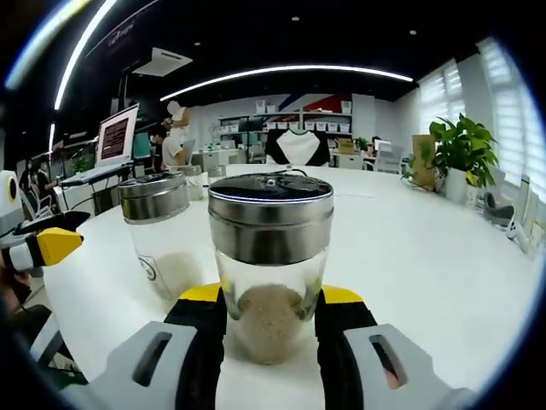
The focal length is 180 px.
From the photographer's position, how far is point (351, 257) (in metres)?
0.22

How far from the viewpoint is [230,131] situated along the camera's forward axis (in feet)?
17.03

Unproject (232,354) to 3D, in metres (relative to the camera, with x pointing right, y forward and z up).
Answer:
(-0.029, 0.098, -0.112)

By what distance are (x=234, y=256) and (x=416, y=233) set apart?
35.4 cm

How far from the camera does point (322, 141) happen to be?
4.068 ft

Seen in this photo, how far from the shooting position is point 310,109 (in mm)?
4471

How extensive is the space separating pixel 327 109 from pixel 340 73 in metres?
1.20

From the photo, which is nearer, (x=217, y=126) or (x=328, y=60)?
(x=328, y=60)

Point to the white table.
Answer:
[426,256]

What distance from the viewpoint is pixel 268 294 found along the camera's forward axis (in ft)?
0.21

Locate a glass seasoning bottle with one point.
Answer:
(270, 264)

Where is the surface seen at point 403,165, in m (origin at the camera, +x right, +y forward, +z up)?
(1.992, 2.128, 0.597)

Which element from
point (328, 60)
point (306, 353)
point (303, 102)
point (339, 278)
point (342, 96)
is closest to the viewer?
point (306, 353)

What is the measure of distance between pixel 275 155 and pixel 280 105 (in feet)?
14.01

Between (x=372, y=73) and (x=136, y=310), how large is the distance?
15.885ft

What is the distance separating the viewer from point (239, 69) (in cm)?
309.7

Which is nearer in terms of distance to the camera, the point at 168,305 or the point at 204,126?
the point at 168,305

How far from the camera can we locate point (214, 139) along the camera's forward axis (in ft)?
17.73

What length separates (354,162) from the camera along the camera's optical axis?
2.50 meters
